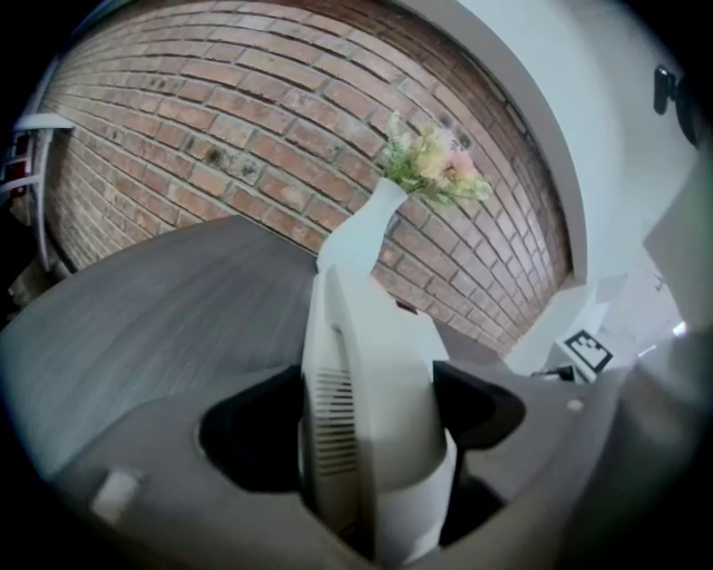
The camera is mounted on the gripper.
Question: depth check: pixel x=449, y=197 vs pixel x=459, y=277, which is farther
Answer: pixel x=459, y=277

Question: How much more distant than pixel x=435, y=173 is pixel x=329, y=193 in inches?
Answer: 4.8

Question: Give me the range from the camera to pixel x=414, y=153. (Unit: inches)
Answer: 8.1

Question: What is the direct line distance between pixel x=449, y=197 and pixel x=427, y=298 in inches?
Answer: 12.4

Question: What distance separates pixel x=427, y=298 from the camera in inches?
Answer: 19.3

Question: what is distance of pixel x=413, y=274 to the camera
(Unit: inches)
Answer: 17.5

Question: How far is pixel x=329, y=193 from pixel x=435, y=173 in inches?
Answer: 8.5

